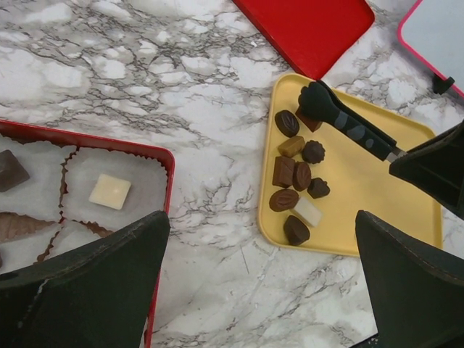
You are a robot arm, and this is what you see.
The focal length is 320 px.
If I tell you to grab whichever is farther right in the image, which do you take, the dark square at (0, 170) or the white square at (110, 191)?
The white square.

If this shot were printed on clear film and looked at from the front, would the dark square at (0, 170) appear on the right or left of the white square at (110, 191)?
Left.

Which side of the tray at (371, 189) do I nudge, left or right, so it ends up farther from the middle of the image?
Left.

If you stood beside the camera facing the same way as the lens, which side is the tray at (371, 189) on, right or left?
Right.

